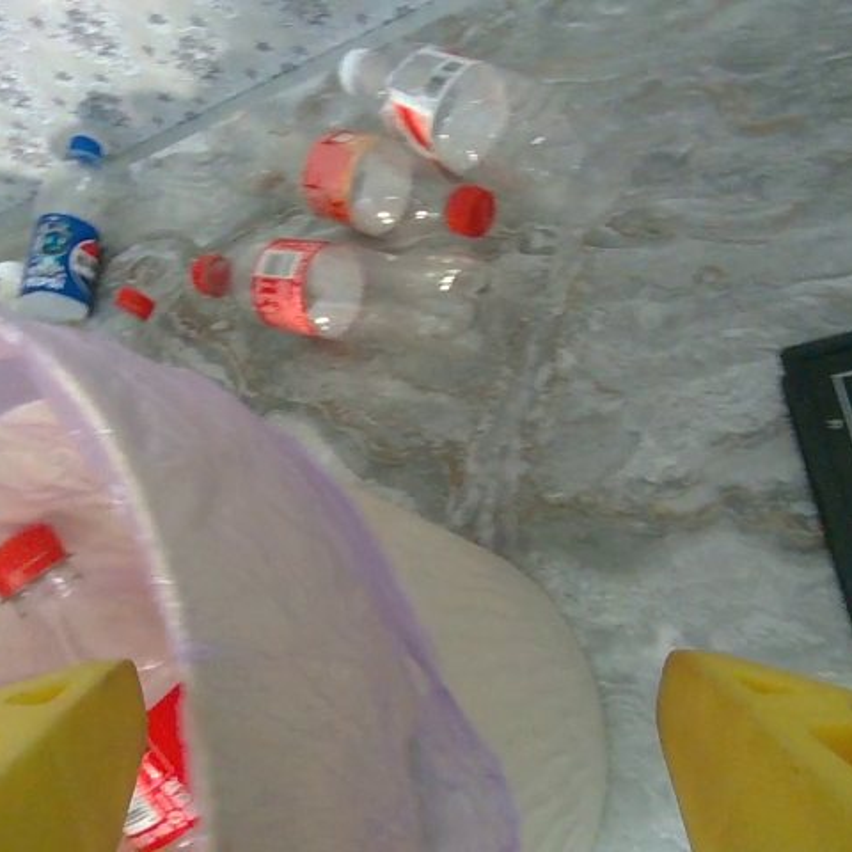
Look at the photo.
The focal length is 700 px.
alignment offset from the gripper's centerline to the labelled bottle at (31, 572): Left by 14 cm, down by 9 cm
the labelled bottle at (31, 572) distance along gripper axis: 15 cm
